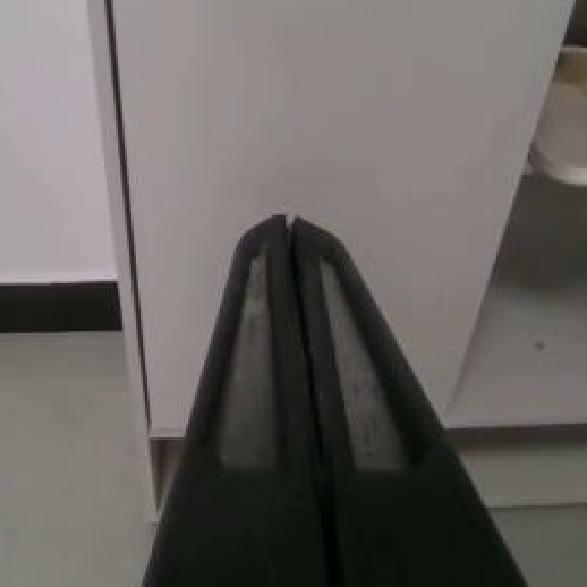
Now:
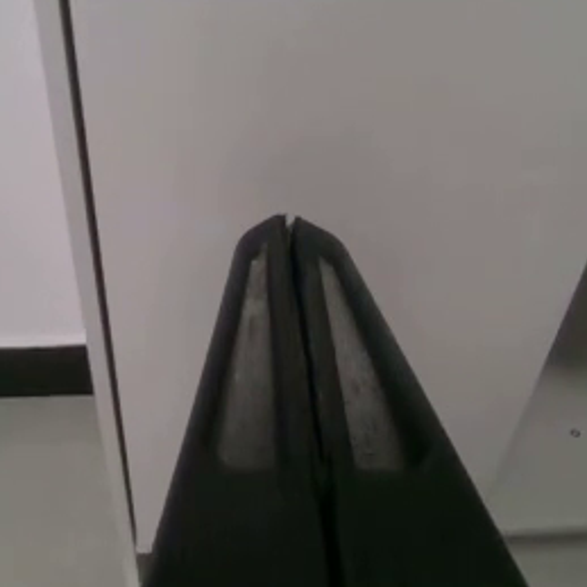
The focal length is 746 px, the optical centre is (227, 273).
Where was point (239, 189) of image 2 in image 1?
[243, 86]
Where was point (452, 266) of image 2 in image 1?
[417, 158]
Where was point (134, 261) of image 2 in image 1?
[159, 149]
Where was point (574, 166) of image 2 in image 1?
[513, 70]
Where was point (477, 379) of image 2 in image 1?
[442, 266]
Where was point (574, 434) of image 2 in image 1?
[537, 344]
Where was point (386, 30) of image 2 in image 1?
out of view
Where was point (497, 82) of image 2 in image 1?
out of view
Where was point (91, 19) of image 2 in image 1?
out of view
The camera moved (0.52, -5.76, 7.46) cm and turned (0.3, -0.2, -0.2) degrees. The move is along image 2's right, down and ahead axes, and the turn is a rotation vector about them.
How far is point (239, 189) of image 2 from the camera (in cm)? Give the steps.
In image 1: (243, 86)
Lens distortion: small
With the camera's turn undone = (243, 86) rotated by (-0.3, 0.2, 0.2) degrees = (246, 90)
Parallax in y = 90 - 189 = -99 px
Pixels from centre = 90 - 273 = -183 px
Depth = (focal length * move down - pixels from centre * move ahead) / parallax = (746 * (-5.76) - (-183) * 7.46) / (-99) = (-4296.96 - (-1365.18)) / (-99) = -2931.78 / (-99) = 29.6 cm
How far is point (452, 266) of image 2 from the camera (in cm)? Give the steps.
In image 1: (417, 158)
Lens distortion: small
With the camera's turn undone = (417, 158) rotated by (-0.3, 0.2, 0.2) degrees = (420, 163)
Parallax in y = 163 - 266 = -103 px
Pixels from centre = 163 - 273 = -110 px
Depth = (focal length * move down - pixels from centre * move ahead) / parallax = (746 * (-5.76) - (-110) * 7.46) / (-103) = (-4296.96 - (-820.6)) / (-103) = -3476.36 / (-103) = 33.8 cm
